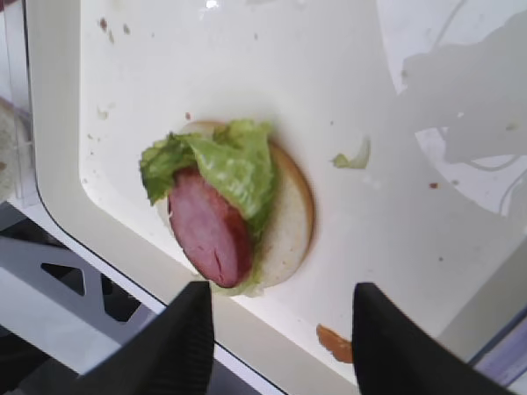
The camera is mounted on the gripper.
Question: Am I, at my fingertips, closer than 7 inches to the pinkish-red meat patty?
A: Yes
B: No
Answer: A

